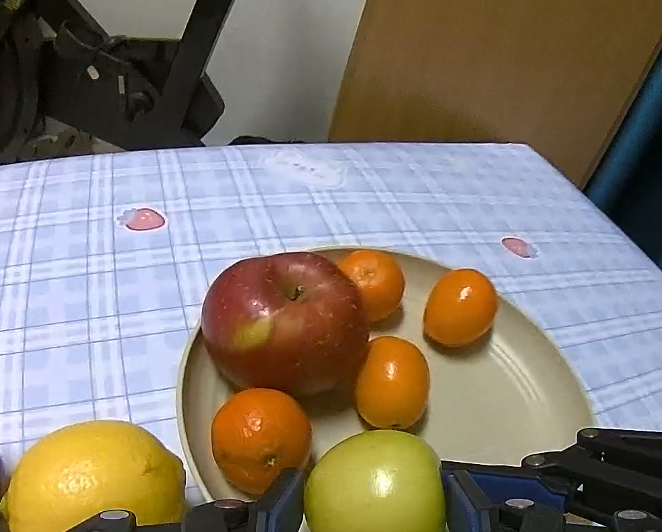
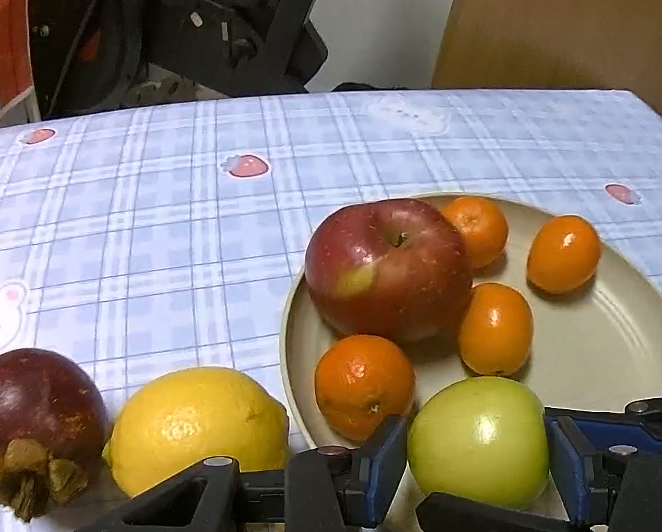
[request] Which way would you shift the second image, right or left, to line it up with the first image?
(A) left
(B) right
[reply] A
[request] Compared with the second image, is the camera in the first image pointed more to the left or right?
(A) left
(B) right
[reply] B
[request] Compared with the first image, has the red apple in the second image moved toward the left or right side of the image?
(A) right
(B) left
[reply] A
